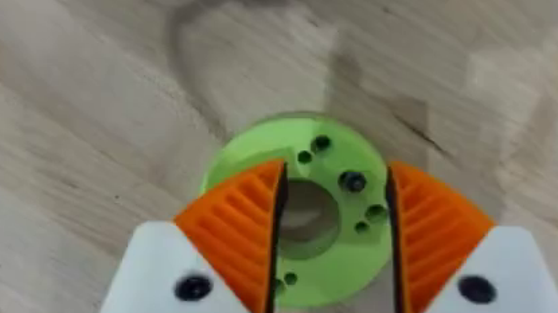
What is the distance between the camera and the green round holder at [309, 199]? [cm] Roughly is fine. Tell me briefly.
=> Close to 23 cm.
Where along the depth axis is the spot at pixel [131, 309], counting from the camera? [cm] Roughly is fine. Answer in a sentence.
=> Its depth is about 11 cm.
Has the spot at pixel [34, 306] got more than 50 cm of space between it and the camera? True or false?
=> false
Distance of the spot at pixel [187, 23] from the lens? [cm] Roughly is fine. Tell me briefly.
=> Estimated at 22 cm.
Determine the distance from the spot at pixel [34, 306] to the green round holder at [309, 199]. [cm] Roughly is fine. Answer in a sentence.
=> It comes to 16 cm.
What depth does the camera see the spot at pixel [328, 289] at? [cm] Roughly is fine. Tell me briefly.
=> Roughly 23 cm.
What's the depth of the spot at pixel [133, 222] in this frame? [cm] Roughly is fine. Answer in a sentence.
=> Its depth is about 25 cm.
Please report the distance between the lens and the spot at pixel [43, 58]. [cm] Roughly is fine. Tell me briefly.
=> Close to 23 cm.
